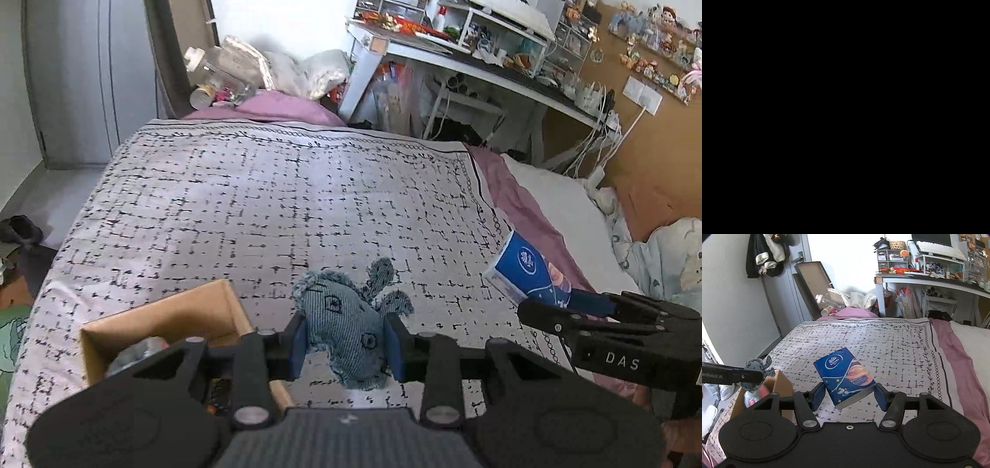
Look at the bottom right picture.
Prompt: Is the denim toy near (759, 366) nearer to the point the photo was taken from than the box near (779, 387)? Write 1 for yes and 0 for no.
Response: 1

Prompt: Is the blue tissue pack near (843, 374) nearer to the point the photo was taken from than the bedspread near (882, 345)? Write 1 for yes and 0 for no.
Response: 1

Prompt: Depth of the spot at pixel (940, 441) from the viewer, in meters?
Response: about 0.036 meters

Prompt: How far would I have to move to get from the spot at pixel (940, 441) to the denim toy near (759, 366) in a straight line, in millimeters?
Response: about 233 millimeters

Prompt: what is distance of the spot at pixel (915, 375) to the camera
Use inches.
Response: about 14.0 inches

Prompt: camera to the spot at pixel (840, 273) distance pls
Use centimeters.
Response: about 104.6 centimeters

